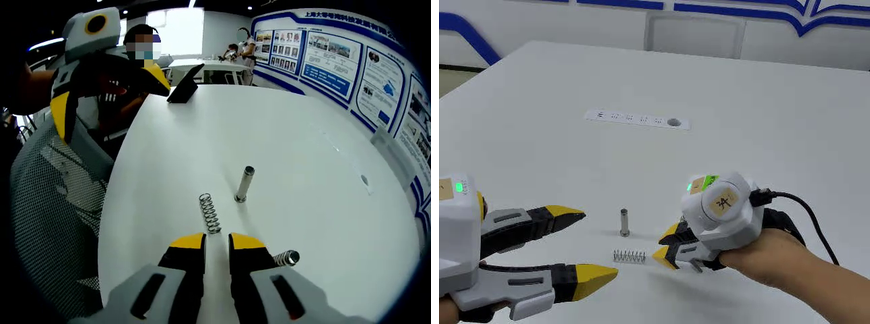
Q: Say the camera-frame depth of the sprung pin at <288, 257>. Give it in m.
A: The depth is 0.089 meters.
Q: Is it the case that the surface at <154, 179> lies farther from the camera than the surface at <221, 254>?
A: Yes
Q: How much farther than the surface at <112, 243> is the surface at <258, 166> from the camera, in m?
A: 0.115 meters.
